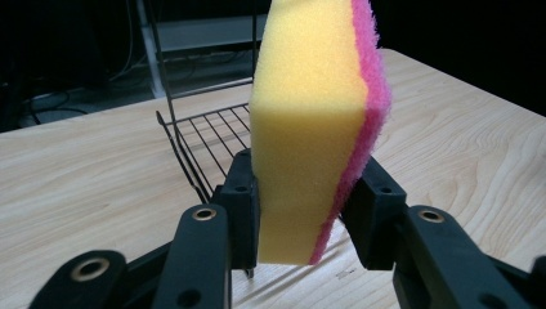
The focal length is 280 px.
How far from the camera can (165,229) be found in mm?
256

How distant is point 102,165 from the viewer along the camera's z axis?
0.311 metres

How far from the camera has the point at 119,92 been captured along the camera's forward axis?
1.630 m

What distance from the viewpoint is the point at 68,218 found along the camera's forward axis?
0.258 meters

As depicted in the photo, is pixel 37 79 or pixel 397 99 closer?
pixel 397 99

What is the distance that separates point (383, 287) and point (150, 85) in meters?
1.771

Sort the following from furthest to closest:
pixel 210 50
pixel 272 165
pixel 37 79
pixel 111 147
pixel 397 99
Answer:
pixel 210 50 → pixel 37 79 → pixel 397 99 → pixel 111 147 → pixel 272 165

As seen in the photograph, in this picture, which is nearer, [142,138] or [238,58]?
[142,138]

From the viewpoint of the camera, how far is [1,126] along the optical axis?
1158mm

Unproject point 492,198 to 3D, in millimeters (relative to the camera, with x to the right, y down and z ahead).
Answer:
(245, 49, 310)

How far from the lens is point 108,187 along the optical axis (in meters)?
0.288

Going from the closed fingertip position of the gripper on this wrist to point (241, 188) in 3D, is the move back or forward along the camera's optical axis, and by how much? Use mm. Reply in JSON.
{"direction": "back", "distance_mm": 37}

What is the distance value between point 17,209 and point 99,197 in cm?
7.1

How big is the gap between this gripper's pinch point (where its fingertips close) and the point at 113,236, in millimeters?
213

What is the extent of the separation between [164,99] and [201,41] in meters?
1.285

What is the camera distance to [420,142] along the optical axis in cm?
37.9

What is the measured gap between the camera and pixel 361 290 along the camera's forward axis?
226 mm

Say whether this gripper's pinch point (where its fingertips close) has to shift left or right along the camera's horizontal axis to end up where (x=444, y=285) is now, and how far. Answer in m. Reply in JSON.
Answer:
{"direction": "right", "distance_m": 0.021}

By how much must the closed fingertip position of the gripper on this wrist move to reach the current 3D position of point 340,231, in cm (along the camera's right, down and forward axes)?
(5.5, 6.6, 15.4)

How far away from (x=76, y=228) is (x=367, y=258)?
0.886 feet

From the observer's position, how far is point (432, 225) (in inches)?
2.57

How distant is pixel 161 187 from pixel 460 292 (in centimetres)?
28.7

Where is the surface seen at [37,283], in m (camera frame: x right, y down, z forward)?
(-0.182, 0.100, 0.214)

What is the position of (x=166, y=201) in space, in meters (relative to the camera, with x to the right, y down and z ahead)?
(-0.107, 0.047, 0.280)

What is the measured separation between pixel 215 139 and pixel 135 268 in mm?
302

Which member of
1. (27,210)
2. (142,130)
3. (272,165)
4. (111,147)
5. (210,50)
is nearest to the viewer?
(272,165)

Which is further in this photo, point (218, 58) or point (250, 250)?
point (218, 58)
